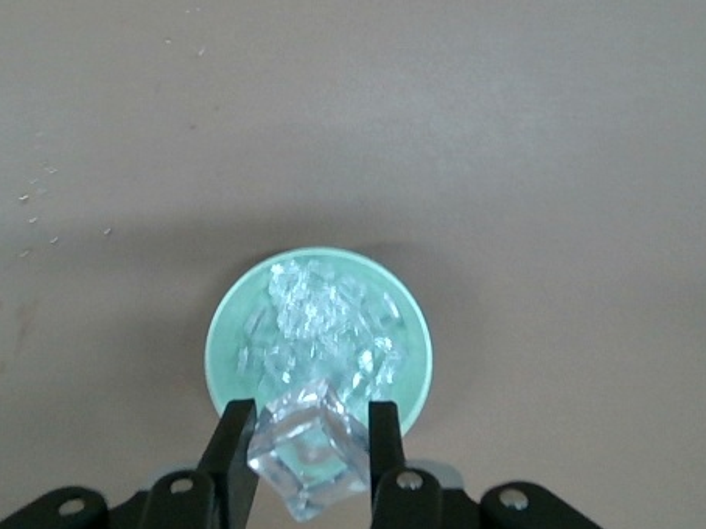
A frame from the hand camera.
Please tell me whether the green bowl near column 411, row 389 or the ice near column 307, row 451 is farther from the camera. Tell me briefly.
The farther one is the green bowl.
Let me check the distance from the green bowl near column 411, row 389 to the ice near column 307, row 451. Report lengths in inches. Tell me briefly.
Around 7.8 inches.
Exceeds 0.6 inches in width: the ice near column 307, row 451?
yep
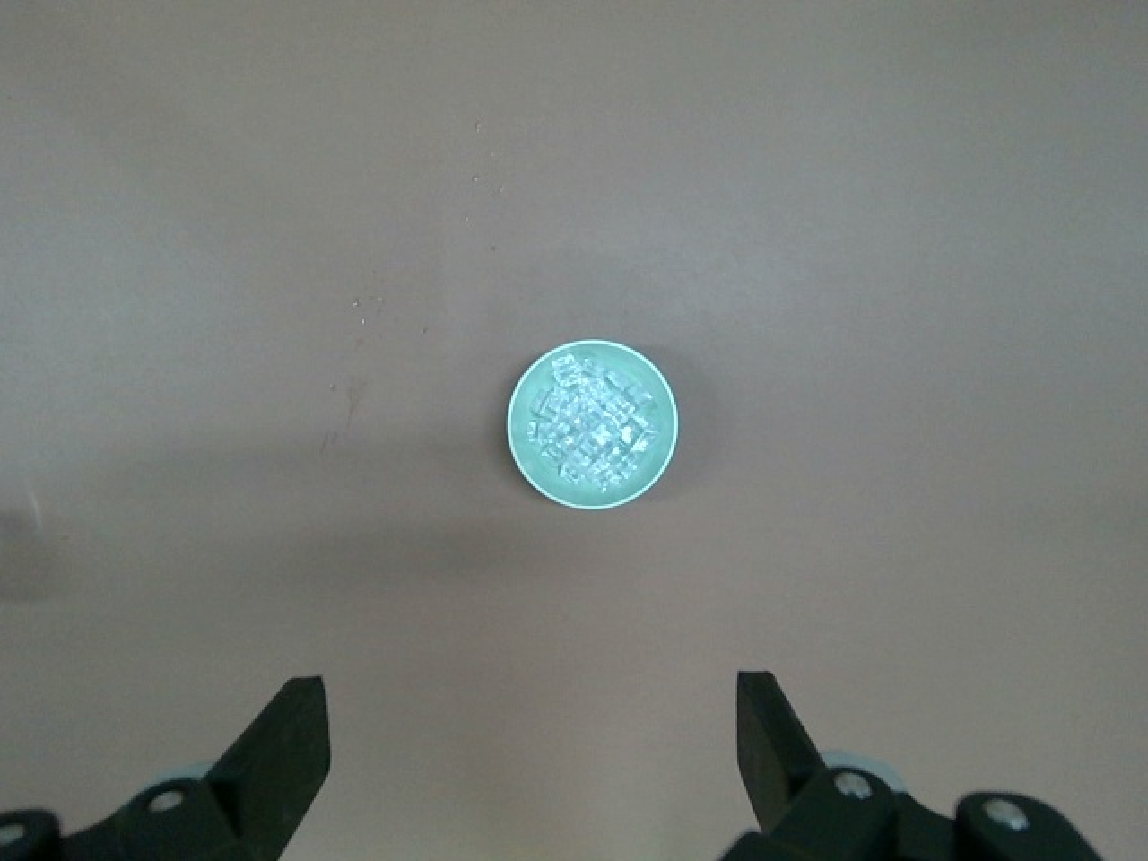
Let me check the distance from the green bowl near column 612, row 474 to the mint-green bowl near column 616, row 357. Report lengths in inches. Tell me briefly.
Around 3.8 inches.
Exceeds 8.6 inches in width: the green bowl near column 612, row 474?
nope
